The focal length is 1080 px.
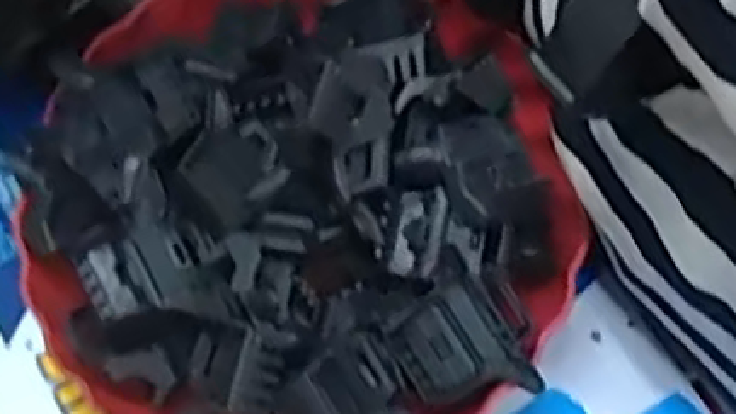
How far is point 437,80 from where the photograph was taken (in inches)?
18.50

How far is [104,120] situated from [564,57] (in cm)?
22.6

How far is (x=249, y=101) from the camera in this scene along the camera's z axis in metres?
0.492

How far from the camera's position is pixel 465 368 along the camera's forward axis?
0.445m

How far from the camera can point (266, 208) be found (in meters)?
0.455

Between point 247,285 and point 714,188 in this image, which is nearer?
point 714,188

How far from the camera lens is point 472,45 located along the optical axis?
51.4 centimetres

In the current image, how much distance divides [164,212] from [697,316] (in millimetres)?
226

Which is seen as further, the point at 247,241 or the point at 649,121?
the point at 247,241

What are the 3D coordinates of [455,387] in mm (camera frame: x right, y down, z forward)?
(37, 75, 446)

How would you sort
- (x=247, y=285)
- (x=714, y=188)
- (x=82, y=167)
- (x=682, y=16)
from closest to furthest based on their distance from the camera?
(x=682, y=16) → (x=714, y=188) → (x=247, y=285) → (x=82, y=167)

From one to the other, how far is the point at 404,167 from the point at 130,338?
0.465ft

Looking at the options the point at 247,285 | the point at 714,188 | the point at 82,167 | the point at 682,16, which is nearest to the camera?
the point at 682,16

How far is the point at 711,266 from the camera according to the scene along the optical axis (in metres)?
0.373

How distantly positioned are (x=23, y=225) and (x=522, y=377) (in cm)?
22.6

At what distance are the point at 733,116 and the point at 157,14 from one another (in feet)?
0.980

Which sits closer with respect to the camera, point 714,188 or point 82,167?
point 714,188

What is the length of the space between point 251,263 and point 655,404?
0.639 feet

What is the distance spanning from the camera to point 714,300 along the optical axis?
15.06 inches

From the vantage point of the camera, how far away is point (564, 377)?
0.495 metres

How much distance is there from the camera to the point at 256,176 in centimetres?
46.2

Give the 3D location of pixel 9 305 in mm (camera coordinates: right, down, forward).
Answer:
(-174, 48, 521)

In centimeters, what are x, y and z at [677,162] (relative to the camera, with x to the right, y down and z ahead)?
(10.5, -1.5, 36.5)
